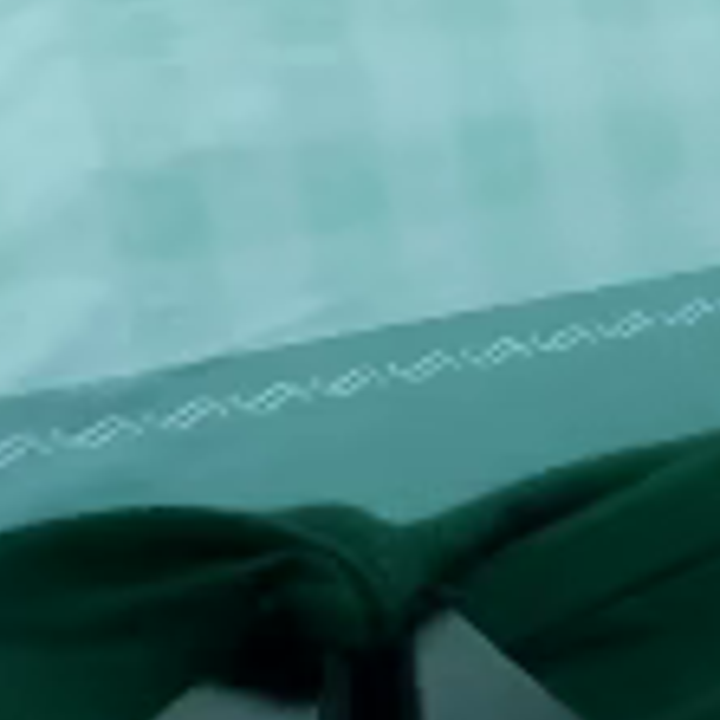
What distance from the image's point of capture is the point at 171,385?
1.879 feet

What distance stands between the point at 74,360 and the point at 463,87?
206 mm

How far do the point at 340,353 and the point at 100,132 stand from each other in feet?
0.403

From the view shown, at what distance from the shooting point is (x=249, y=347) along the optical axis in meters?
0.589

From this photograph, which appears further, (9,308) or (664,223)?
(664,223)

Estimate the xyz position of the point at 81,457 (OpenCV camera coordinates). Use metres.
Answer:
(-0.099, 0.035, 0.553)

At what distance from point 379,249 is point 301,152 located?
4.9 cm

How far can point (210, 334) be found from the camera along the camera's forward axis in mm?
583

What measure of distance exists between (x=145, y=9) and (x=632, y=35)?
0.225 meters

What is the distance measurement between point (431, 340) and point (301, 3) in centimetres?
14.4

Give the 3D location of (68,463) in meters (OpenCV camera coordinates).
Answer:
(-0.103, 0.037, 0.550)

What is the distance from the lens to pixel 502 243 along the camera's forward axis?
647mm

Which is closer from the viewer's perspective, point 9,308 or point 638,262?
point 9,308

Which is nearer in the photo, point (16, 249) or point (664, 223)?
point (16, 249)

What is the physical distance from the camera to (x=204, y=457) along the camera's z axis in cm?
57.4

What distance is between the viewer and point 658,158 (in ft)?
2.260

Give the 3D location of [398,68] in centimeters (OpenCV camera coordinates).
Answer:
(1.6, -11.9, 63.9)

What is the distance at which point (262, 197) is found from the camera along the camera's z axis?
0.602 meters

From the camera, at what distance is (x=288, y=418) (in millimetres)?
591

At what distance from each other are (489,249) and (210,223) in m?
0.122

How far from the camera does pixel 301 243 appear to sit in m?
0.606
